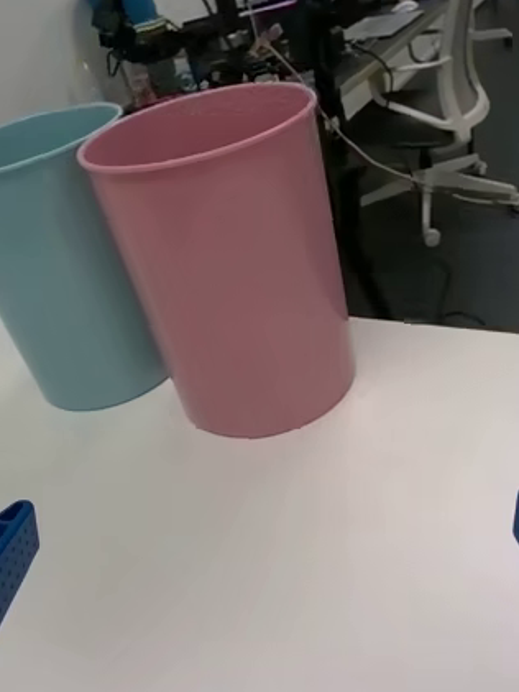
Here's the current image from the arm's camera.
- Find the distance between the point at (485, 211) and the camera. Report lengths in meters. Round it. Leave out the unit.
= 2.5
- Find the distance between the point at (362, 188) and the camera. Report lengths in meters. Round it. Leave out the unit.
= 2.8
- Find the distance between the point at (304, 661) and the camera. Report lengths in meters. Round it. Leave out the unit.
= 0.3
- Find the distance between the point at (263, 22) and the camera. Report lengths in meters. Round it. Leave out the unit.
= 1.9
